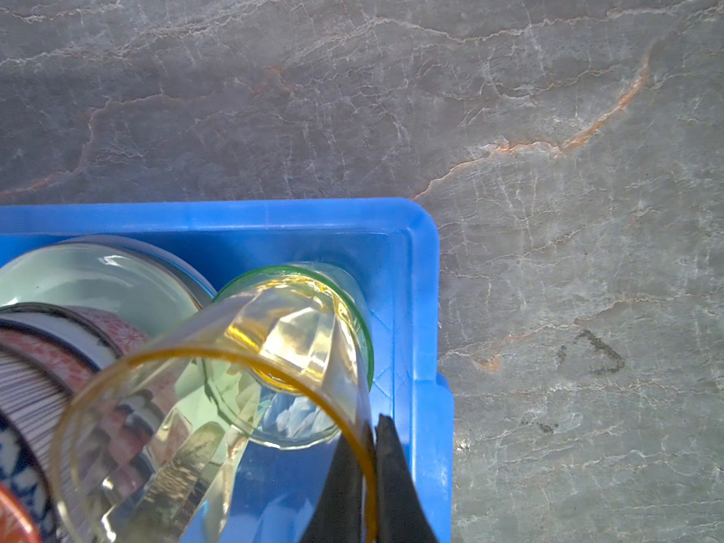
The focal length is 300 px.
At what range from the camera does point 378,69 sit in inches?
8.28

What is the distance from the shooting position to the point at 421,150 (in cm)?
21.6

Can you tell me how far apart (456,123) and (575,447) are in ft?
0.818

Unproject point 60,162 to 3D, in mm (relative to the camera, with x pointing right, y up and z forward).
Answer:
(-230, 78, 233)

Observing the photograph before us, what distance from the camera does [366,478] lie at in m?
0.075

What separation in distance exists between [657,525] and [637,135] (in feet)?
0.930

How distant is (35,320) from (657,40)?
0.384 m

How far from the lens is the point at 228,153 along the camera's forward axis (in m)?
0.225

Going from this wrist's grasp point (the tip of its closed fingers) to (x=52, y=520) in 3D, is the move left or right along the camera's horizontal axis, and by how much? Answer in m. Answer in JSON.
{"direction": "left", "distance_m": 0.101}

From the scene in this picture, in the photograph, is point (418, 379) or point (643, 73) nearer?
point (418, 379)

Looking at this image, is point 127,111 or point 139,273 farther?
point 127,111

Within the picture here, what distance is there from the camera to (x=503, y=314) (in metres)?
0.229

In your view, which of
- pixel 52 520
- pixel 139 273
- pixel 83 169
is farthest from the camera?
pixel 83 169

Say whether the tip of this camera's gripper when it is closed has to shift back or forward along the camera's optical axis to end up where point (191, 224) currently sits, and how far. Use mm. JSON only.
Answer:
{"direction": "forward", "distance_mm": 36}

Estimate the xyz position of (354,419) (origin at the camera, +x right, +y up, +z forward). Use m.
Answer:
(-0.002, -0.038, 0.086)

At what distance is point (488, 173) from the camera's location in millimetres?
216

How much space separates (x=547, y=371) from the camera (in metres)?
0.233

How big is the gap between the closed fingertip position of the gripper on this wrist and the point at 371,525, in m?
0.023

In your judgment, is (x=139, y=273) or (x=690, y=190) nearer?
(x=139, y=273)

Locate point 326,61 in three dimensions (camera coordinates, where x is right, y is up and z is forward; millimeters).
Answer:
(-25, 139, 212)

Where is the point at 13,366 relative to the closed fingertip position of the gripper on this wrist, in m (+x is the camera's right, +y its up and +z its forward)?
(-0.126, 0.016, 0.017)

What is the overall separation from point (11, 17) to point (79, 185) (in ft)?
0.392

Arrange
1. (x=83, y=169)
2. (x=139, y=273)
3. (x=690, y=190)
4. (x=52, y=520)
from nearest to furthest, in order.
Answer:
1. (x=52, y=520)
2. (x=139, y=273)
3. (x=690, y=190)
4. (x=83, y=169)

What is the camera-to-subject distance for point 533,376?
234 mm

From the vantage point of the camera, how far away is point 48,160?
0.767ft

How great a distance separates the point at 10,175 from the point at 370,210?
11.81 inches

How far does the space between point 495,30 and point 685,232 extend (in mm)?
190
